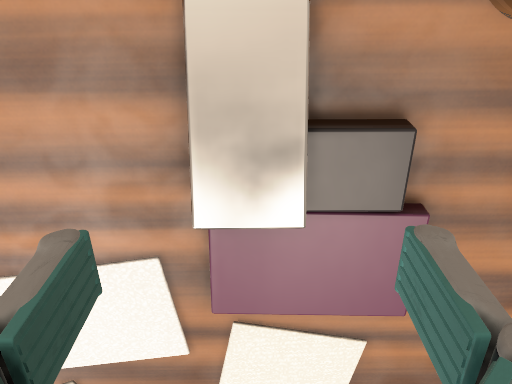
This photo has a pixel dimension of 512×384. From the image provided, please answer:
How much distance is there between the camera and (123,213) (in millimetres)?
260

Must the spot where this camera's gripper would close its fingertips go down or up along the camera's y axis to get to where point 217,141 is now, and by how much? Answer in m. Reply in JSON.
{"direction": "up", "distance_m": 0.046}

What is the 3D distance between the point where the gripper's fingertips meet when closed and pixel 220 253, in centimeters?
12.4

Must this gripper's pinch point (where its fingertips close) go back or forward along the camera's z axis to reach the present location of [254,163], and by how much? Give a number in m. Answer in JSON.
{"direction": "forward", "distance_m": 0.077}

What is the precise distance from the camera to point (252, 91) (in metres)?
0.204

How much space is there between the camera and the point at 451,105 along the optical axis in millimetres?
229

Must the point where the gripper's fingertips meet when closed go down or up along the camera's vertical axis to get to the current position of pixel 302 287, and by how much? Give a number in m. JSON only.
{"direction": "down", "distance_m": 0.040}

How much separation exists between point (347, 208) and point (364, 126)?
0.048 metres

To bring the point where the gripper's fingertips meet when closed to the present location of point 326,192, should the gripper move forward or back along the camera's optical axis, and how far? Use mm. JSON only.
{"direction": "forward", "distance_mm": 98}

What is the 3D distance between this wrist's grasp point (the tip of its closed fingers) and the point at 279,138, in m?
0.089

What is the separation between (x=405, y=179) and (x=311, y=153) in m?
0.054

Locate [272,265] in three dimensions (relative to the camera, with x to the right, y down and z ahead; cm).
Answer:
(1.0, 4.5, 26.0)

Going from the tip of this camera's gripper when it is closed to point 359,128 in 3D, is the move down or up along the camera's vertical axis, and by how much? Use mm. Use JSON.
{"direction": "up", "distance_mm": 54}

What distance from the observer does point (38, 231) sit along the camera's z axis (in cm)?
26.6

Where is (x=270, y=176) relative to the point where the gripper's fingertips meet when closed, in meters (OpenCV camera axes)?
(0.010, -0.029, 0.078)

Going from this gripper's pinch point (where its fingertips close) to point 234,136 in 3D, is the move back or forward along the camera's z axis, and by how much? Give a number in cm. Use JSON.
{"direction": "forward", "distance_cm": 7.4}

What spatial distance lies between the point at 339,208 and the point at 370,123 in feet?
0.163

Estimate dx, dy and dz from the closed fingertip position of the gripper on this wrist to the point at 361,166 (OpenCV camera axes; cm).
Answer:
(5.9, -3.5, 9.1)

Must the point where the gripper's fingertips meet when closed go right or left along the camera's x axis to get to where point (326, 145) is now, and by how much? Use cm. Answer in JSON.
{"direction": "right", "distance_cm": 4.0}

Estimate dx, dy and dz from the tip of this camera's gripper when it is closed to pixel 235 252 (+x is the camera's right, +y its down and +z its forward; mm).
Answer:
(-10, 16, 121)
